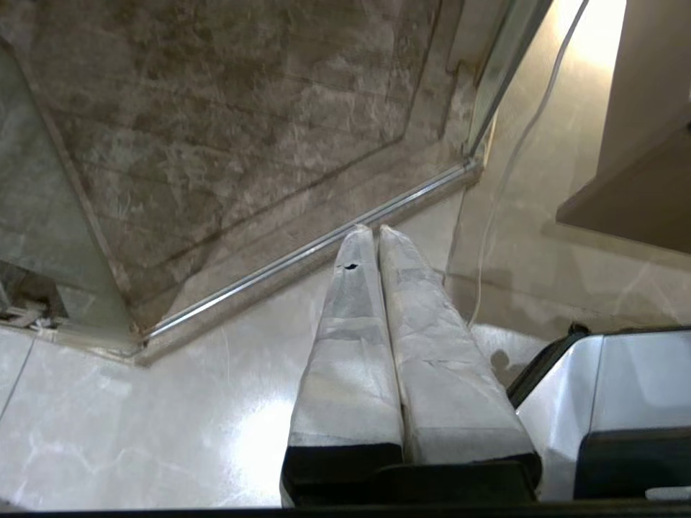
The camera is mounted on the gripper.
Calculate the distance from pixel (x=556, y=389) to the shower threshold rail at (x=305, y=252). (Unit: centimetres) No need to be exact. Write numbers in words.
Thirty-six centimetres.

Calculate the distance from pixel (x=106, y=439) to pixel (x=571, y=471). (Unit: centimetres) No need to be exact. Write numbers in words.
Fifty-six centimetres.

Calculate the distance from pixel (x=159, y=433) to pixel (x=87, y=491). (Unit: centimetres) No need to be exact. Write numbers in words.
Eleven centimetres.

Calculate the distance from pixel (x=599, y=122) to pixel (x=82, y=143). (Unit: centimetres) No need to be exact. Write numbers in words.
Eighty-one centimetres.

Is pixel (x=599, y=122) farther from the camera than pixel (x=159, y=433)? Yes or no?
Yes.

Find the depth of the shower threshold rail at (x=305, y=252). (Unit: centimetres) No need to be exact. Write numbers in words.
Sixty-five centimetres.

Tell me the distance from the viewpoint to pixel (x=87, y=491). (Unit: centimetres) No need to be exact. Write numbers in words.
Sixty centimetres.

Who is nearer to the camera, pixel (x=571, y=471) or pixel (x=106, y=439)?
Pixel (x=571, y=471).

